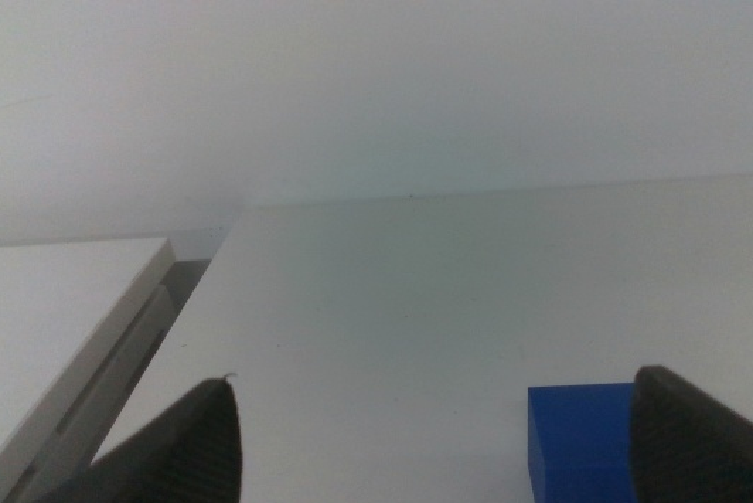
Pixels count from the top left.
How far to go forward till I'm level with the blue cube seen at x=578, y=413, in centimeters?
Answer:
14.5 cm
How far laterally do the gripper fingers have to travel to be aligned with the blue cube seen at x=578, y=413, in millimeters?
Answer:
right by 71 mm
